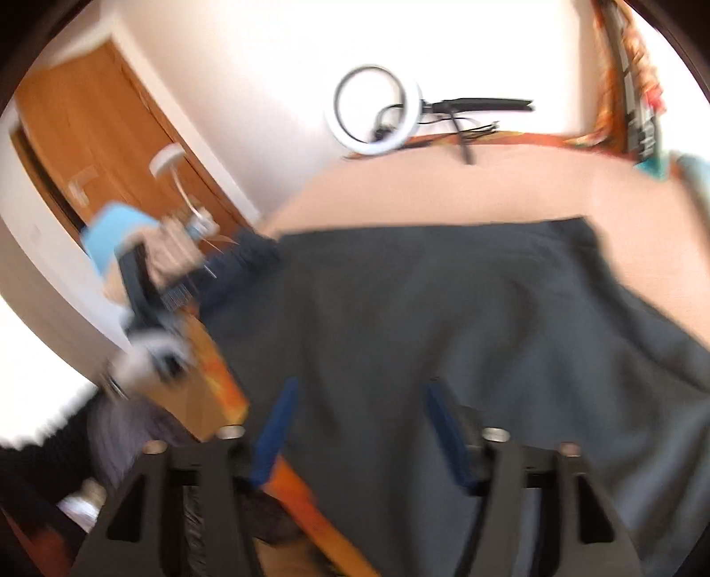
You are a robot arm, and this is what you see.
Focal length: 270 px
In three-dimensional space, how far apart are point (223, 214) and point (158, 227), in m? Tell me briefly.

roughly 0.955 m

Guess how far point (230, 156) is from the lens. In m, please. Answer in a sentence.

Its depth is about 1.144 m.

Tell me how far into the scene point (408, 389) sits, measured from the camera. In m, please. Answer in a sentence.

Point (408, 389) sits about 0.178 m away.

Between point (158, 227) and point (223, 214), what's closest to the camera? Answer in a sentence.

It looks like point (158, 227) is nearer.

